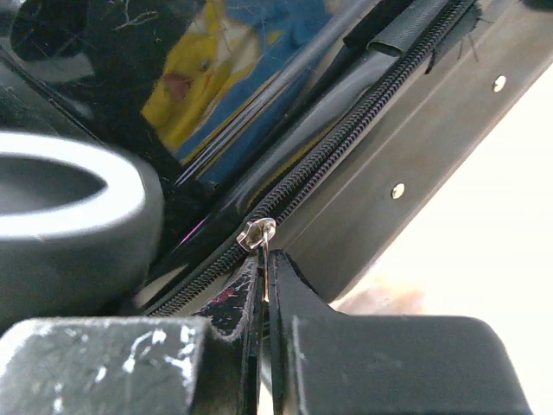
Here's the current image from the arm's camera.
Looking through the camera, the surface at 518,143 is about 220 millimeters away.
Looking through the camera, the surface at 41,373 is about 31 millimeters away.
Looking through the camera, the surface at 276,291 is about 96 millimeters away.
Looking through the camera, the surface at 537,154 is about 209 millimeters away.
Looking through the camera, the surface at 428,303 is about 198 millimeters away.
Looking through the camera, the surface at 247,305 is about 86 millimeters away.
